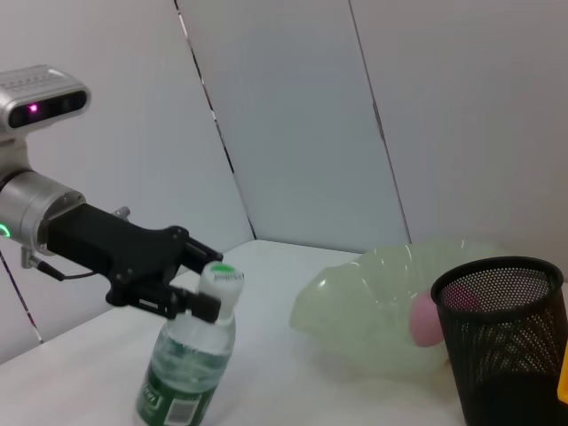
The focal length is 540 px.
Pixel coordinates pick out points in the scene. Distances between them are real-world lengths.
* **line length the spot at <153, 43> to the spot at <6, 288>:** 18.1 inches
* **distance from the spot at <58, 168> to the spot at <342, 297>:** 20.4 inches
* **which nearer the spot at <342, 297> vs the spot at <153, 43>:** the spot at <342, 297>
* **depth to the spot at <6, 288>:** 32.7 inches
